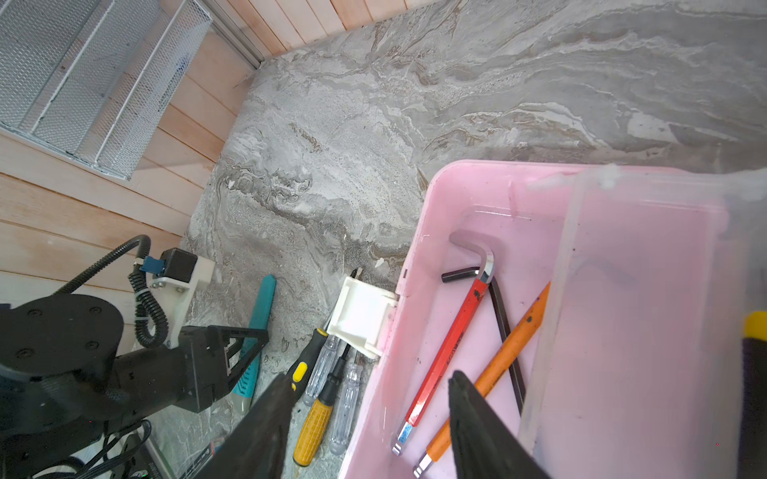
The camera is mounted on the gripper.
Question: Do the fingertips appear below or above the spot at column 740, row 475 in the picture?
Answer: above

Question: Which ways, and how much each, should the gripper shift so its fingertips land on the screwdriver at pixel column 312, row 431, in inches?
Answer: left: 1.9 inches, down: 7.4 inches, forward: 3.5 inches

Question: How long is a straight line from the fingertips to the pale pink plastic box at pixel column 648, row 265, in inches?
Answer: 8.7 inches

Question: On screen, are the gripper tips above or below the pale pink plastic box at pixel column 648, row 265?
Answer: below

